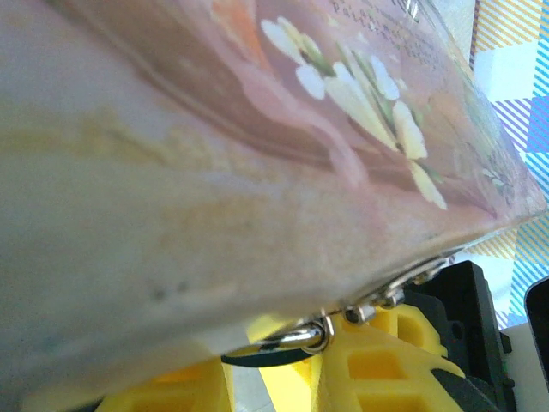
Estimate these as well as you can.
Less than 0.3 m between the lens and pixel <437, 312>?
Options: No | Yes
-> Yes
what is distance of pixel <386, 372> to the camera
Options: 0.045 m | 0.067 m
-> 0.067 m
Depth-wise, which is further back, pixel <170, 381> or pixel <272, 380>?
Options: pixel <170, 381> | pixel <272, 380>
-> pixel <272, 380>
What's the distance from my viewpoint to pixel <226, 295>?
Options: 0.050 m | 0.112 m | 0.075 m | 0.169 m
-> 0.050 m
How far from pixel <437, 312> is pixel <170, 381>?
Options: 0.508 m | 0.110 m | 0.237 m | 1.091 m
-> 0.110 m
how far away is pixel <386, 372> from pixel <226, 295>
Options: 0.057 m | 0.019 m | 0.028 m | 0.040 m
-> 0.040 m
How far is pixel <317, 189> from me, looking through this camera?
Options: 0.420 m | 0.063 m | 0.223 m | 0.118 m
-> 0.063 m
